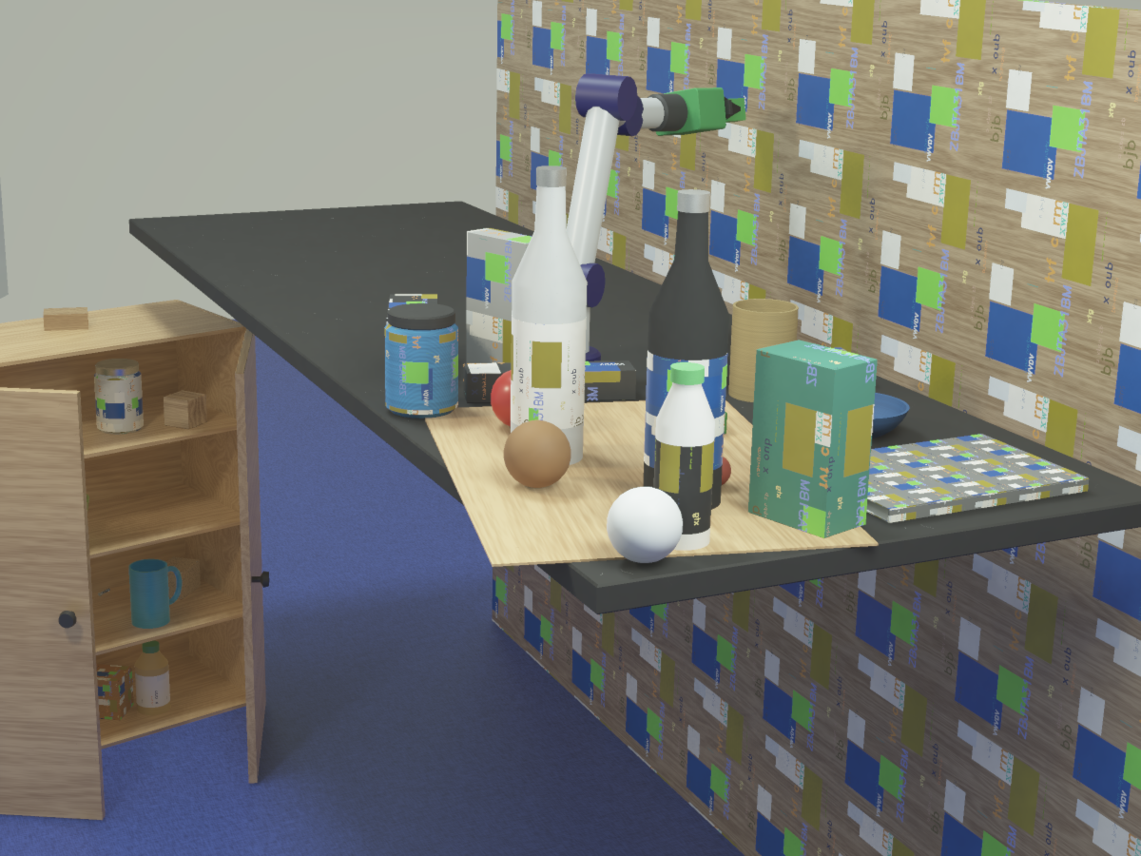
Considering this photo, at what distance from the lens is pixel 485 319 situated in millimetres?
2171

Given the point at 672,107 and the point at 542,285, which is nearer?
the point at 542,285

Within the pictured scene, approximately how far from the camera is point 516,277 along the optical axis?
5.922 ft

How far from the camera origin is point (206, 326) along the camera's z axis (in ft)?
10.227

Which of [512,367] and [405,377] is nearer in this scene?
[512,367]

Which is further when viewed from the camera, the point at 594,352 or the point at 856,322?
the point at 856,322

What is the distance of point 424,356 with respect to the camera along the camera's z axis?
197.2cm

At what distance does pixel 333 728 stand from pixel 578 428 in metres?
1.557

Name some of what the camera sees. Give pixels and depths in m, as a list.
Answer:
- book (960,477): 1.785 m
- mug (754,334): 2.075 m

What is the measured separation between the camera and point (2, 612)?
9.197ft

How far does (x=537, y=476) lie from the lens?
5.711 ft

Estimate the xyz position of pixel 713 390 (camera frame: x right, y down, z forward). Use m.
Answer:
(0.134, -0.035, 1.681)

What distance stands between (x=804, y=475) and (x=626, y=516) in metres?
0.200

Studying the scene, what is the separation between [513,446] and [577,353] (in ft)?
0.442

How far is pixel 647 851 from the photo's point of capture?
111.74 inches

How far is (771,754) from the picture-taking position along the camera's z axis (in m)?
2.722

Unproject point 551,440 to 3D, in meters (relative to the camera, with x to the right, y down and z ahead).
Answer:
(-0.018, 0.012, 1.739)

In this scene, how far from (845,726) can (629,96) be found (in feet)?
3.129
